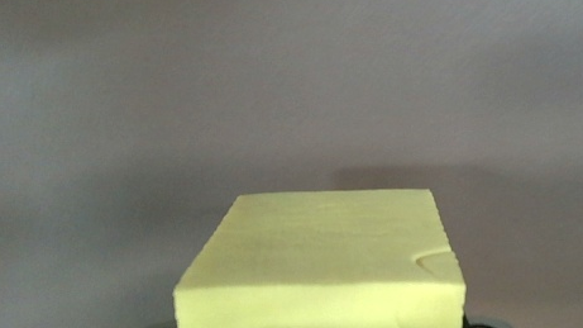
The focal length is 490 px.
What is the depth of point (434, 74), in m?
0.205
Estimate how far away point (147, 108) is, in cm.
21.7
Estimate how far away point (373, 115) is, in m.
0.209
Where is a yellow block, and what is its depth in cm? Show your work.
Pixel: (321, 298)
Opposite edges: (175, 299), (463, 299)
Size in the image = 463 - 175 = 288 px
True size ≈ 6.2 cm
Distance = focal length · true size / size in the image = 490 · 6.2 / 288 = 10.5 cm
